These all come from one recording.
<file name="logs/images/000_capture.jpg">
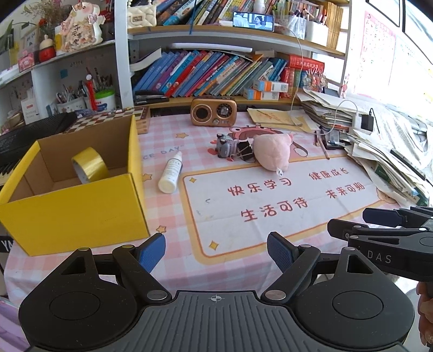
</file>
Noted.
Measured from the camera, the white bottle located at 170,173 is 35 centimeters away.
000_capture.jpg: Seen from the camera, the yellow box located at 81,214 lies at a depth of 21 centimeters.
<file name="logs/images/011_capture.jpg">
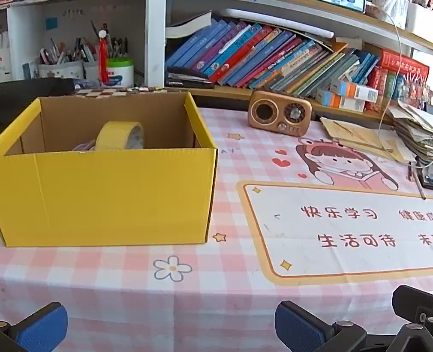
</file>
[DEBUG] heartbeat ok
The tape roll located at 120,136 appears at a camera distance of 41 centimeters.
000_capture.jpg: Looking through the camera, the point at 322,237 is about 29 centimeters away.
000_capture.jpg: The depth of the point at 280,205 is 35 centimeters.
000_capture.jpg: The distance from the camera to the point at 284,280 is 7 centimeters.
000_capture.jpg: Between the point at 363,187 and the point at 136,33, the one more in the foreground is the point at 363,187.
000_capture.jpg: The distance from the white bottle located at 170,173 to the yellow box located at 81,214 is 18 centimeters.
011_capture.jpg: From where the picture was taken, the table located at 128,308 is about 29 centimeters away.
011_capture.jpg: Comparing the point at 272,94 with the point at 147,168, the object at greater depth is the point at 272,94.
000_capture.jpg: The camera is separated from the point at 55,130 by 49 centimeters.
